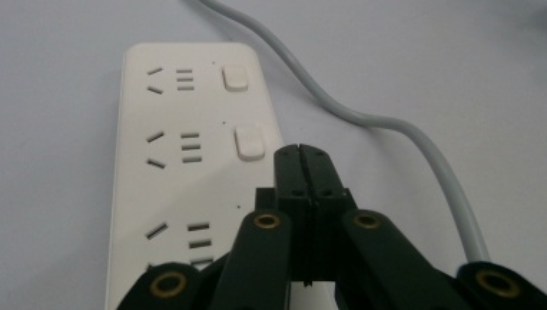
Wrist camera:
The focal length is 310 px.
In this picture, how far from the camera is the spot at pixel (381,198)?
It's roughly 0.166 meters from the lens.
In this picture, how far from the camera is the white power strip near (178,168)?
It's roughly 0.123 meters from the lens.
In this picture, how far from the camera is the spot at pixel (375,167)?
It's roughly 0.178 meters from the lens.
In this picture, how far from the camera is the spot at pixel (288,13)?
It's roughly 0.259 meters from the lens.
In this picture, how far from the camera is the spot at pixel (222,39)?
It's roughly 0.223 meters from the lens.
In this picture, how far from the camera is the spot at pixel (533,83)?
It's roughly 0.258 meters from the lens.
